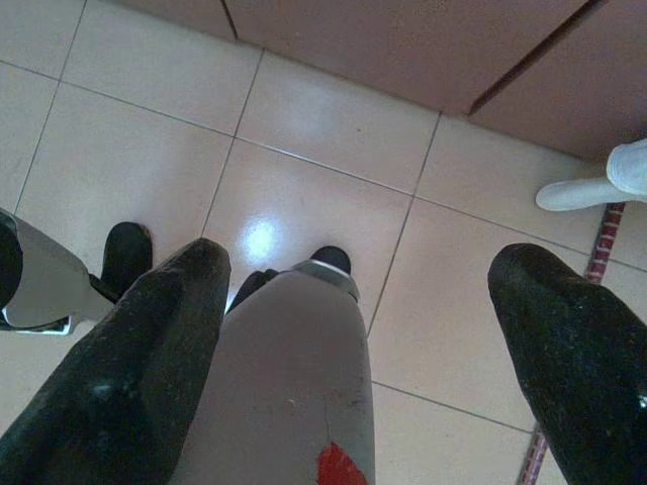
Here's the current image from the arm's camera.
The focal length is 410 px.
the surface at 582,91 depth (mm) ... 440
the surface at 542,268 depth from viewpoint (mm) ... 82
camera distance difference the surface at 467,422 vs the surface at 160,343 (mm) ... 584
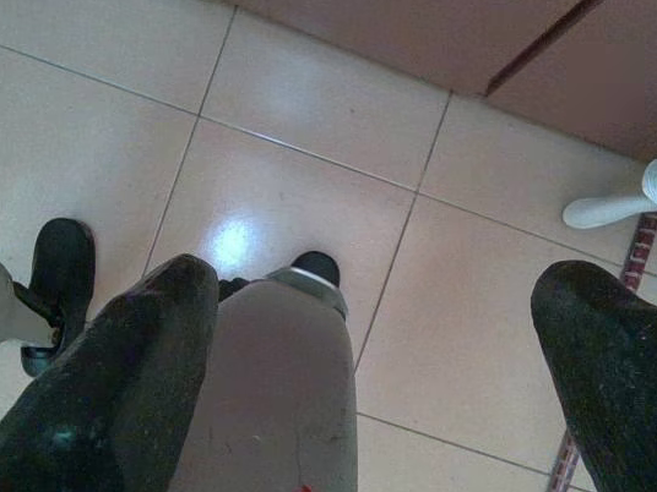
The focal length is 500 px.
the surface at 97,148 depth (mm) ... 624
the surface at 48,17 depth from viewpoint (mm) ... 618
